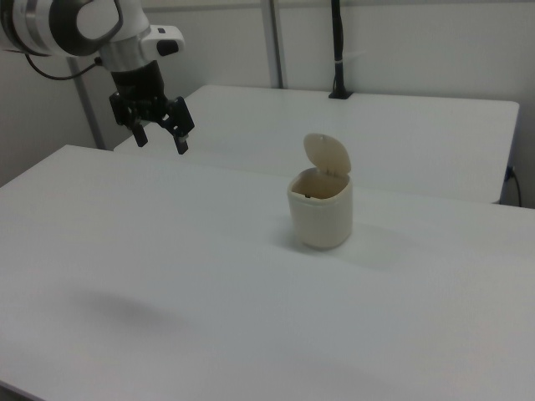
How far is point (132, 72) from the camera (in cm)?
80.1
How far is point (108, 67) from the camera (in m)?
0.774
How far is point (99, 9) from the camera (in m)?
0.664
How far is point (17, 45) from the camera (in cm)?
69.8
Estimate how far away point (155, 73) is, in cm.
80.6
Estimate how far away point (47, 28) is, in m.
0.640
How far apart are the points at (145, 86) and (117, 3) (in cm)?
13.6
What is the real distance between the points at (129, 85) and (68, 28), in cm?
15.8
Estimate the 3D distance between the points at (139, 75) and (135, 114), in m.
0.088
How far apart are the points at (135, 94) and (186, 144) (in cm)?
12.5
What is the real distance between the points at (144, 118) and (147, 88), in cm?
7.6
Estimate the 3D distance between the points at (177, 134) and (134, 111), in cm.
8.2
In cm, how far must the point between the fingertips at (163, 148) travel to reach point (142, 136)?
4.7
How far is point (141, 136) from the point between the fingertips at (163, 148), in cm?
4.7
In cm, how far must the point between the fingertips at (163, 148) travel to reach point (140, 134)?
5.0
